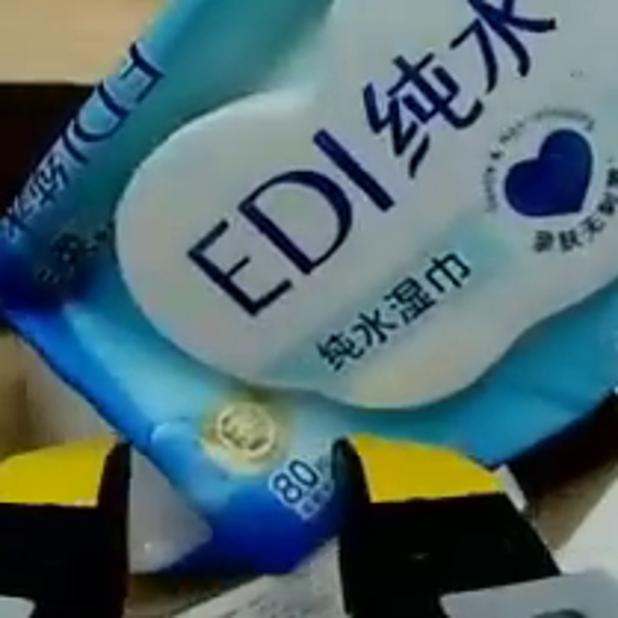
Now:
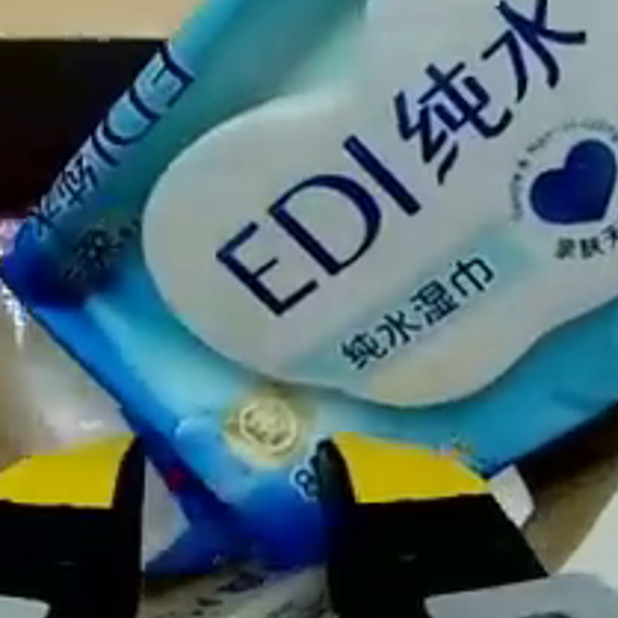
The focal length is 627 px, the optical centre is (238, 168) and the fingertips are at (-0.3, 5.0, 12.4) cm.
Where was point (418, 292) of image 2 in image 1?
[393, 290]
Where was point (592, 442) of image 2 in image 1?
[578, 448]
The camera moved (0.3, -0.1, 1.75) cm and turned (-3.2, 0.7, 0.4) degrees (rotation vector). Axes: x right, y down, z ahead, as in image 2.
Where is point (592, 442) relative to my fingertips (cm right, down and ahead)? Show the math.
Same point in image 1: (578, 448)
Lens distortion: too large to triangulate
Estimated depth: about 15.7 cm
Right of the camera: about 10.9 cm
Down from the camera: about 8.4 cm
Offset = (right, down, depth) - fingertips = (10.9, 8.4, 15.7) - (-0.3, 5.0, 12.4) = (11.2, 3.4, 3.3) cm
Between the fingers? no
